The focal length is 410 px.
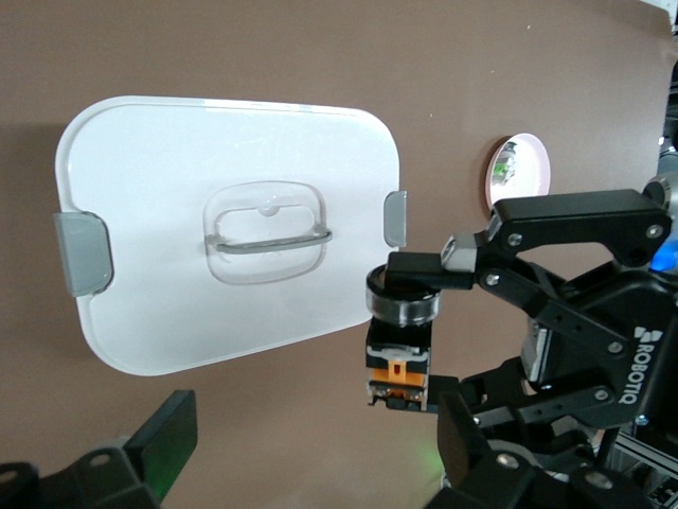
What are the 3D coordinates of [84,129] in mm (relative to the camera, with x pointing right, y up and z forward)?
(-191, 96, 302)

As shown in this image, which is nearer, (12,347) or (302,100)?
(12,347)

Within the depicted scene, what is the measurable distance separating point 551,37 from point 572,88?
0.124 meters

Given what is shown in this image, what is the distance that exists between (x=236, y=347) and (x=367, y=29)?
18.58 inches

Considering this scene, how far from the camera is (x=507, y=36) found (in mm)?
729

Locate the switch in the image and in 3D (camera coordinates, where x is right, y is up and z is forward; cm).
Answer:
(400, 356), at (2.6, -4.3, 17.9)

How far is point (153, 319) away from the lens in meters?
0.352

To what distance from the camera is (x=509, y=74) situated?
74.8 centimetres

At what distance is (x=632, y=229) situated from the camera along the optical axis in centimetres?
16.0

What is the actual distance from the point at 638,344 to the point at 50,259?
1.672 ft

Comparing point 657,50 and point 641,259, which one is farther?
point 657,50

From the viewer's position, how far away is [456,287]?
0.584ft

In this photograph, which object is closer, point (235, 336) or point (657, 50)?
point (235, 336)

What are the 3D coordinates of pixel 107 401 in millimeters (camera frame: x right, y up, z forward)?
(-281, -170, 487)

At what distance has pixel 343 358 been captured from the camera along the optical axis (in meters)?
0.663

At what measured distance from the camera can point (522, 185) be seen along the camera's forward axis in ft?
2.592

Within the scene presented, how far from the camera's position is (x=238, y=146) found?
0.364 meters

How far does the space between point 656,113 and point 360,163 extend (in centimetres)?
105.7
